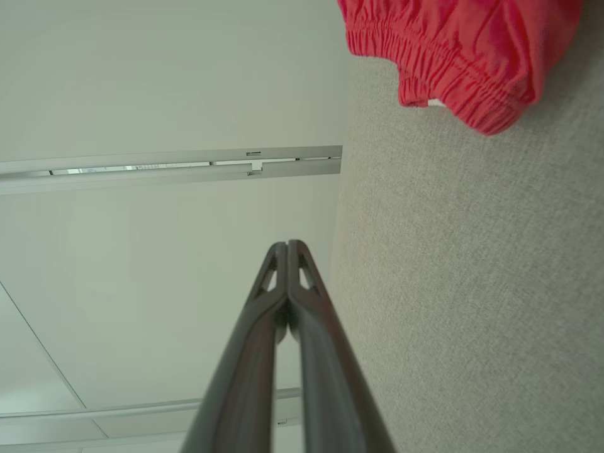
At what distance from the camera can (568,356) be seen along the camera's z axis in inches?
5.32

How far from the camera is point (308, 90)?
693mm

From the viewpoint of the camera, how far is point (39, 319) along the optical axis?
86.5cm

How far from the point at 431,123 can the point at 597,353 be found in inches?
5.87

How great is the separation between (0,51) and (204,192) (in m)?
0.484

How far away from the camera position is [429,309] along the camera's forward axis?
0.226 m

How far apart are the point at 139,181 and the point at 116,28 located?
0.317 meters

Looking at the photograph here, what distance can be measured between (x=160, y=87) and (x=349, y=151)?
1.546 ft

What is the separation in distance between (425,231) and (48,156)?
0.797m

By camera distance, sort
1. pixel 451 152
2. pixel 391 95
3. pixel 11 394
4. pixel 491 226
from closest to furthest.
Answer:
pixel 491 226 < pixel 451 152 < pixel 391 95 < pixel 11 394

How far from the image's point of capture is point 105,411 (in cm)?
116.4

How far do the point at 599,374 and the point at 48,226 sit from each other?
3.174ft

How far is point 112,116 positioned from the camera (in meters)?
0.634

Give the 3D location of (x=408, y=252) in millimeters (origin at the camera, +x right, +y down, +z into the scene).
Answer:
(82, 20, 248)

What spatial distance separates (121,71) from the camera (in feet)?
1.953

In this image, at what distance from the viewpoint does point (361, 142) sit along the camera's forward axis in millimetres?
346

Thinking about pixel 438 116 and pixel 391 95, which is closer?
pixel 438 116

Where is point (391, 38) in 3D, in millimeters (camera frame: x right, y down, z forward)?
(45, -95, 160)

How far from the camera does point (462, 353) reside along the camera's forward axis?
19.7 cm

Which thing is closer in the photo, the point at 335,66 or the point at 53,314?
the point at 335,66

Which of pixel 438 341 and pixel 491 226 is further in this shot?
pixel 438 341

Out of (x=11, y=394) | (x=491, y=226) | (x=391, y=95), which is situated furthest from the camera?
(x=11, y=394)

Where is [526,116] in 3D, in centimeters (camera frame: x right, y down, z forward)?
(10.0, -5.0, 14.5)
